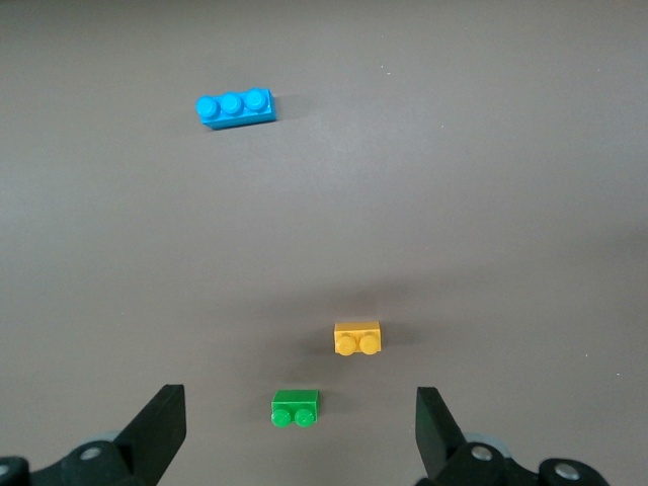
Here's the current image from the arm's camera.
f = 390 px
Question: If a bug swapped left and right in a detector, which object would it wrongly call the left one, the yellow block near (354,336) or the blue brick near (250,106)?
(a) the blue brick (b) the yellow block
Answer: (b) the yellow block

Question: If the yellow block near (354,336) stays put and the blue brick near (250,106) is nudged sideways toward it, is the blue brick near (250,106) nudged left or right?
(a) left (b) right
Answer: (b) right

